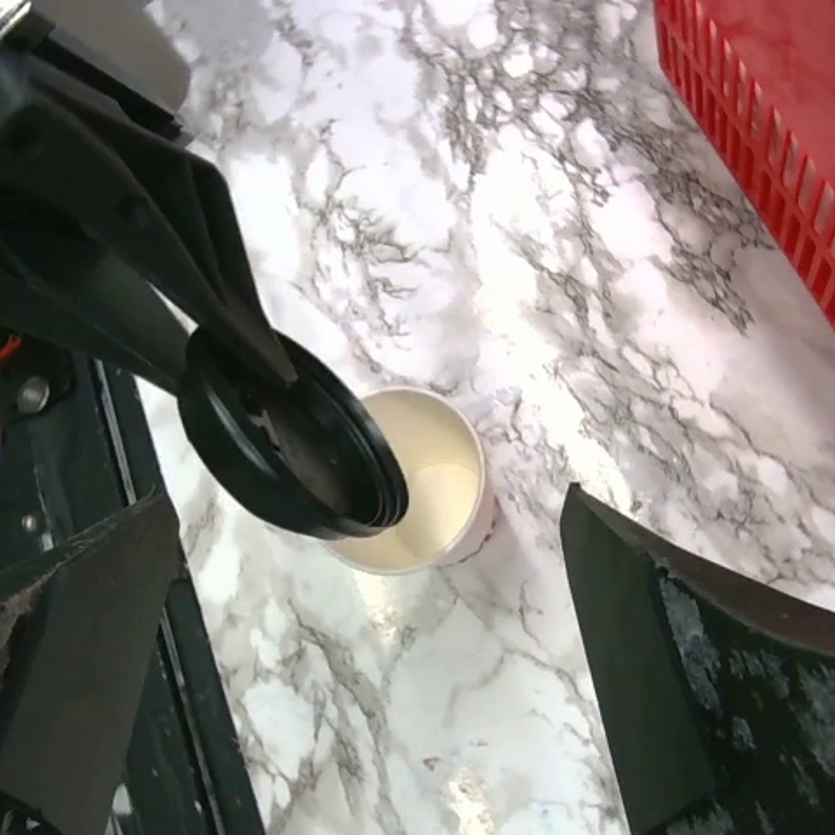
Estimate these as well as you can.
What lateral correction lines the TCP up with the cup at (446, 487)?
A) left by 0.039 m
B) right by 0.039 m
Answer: B
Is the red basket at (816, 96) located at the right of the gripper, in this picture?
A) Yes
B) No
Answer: A
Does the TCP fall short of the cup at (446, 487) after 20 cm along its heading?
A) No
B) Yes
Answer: A
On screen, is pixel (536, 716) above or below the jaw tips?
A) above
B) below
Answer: B
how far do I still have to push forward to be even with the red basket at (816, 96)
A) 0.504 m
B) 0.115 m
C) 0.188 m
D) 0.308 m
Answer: C
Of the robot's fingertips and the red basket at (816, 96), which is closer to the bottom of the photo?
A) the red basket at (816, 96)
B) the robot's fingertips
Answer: B
